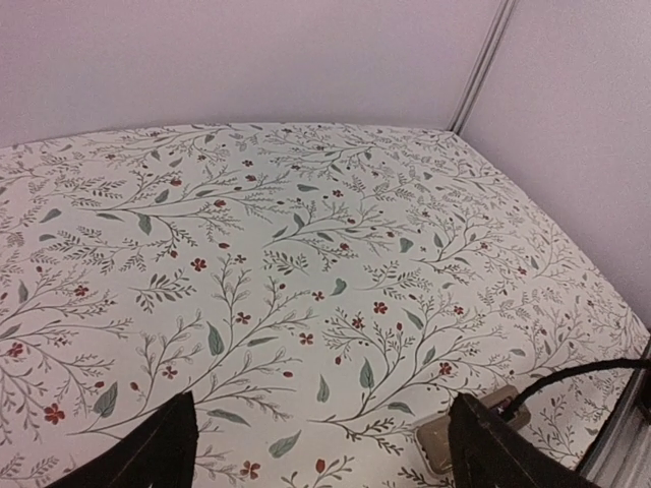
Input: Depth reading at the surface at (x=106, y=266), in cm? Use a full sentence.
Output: From where the picture was taken, the surface at (x=106, y=266) is about 31.2 centimeters away.
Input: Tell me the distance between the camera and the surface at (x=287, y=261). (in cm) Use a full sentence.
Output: Measured from the camera, the surface at (x=287, y=261) is 38.2 centimeters away.
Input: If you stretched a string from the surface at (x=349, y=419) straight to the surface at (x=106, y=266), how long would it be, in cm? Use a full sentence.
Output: Measured in 3D, the distance from the surface at (x=349, y=419) to the surface at (x=106, y=266) is 28.0 centimeters.
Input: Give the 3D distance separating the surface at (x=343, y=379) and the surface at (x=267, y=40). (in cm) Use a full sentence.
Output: Between the surface at (x=343, y=379) and the surface at (x=267, y=40), the distance is 53.2 centimeters.
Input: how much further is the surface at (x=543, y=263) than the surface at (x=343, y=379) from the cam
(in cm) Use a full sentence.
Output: Taking the surface at (x=343, y=379) as the reference, the surface at (x=543, y=263) is farther away by 22.1 centimeters.
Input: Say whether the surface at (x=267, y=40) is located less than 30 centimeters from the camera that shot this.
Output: nope
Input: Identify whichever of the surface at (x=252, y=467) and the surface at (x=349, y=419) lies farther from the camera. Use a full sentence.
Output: Between the surface at (x=252, y=467) and the surface at (x=349, y=419), the object deeper in the scene is the surface at (x=349, y=419).
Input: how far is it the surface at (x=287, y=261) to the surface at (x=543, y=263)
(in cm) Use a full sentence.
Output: The surface at (x=287, y=261) and the surface at (x=543, y=263) are 44.1 centimeters apart.
